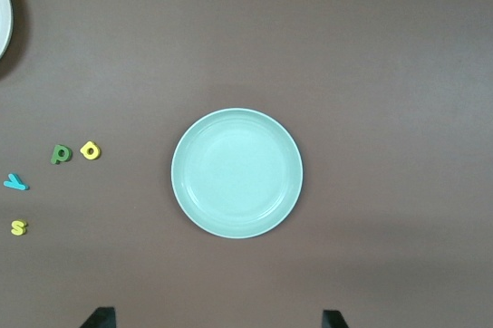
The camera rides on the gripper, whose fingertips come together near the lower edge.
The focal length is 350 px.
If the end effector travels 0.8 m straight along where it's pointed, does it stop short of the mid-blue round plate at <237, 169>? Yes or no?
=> no
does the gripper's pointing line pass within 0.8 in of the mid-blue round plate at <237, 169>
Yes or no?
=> no
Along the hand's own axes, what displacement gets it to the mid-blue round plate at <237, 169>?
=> right: 0.003 m, up: 0.046 m and forward: 0.395 m
